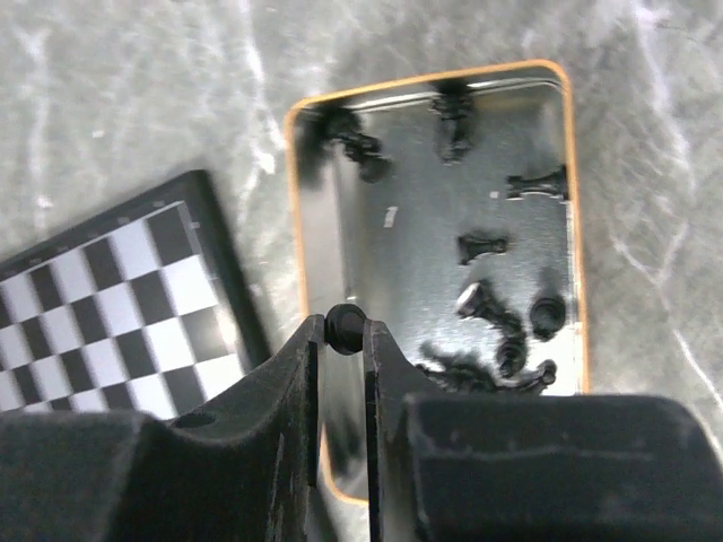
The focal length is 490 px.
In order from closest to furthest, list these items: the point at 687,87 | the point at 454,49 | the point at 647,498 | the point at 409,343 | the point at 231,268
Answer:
the point at 647,498
the point at 687,87
the point at 454,49
the point at 409,343
the point at 231,268

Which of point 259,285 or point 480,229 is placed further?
point 259,285

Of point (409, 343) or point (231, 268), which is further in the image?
point (231, 268)

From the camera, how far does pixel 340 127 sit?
242 millimetres

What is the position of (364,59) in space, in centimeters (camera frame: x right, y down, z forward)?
(0.1, -10.7, 24.5)

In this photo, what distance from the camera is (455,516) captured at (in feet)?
0.099

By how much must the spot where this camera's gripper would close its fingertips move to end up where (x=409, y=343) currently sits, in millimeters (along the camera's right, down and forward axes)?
(30, 21, 114)

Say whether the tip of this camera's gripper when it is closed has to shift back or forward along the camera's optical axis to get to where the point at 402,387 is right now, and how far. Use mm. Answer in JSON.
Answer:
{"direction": "back", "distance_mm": 58}

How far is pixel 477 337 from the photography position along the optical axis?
24.7 cm

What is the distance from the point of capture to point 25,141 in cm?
35.3

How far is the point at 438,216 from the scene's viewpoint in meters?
0.245

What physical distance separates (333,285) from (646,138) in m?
0.167

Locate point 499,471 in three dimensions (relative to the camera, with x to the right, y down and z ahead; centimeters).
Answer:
(0.9, 1.3, 3.2)

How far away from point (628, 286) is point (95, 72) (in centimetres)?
33.6

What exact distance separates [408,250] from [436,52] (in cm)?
9.6

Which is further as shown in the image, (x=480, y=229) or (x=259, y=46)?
(x=259, y=46)

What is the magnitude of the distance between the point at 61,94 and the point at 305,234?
20.6cm

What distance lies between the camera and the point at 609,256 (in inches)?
8.61

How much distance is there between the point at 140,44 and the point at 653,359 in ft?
1.084

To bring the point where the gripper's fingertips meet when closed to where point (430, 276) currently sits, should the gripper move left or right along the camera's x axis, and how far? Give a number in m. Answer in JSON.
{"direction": "right", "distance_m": 0.040}

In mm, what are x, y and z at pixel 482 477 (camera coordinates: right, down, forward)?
(8, 13, 31)

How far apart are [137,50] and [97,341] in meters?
0.193

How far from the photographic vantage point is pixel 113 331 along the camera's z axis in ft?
1.079

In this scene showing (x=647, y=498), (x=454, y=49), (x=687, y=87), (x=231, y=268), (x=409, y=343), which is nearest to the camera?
(x=647, y=498)

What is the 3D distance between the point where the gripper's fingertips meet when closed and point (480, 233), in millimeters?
114

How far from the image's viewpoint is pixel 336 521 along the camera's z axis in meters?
0.306

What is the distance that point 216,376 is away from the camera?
301 mm
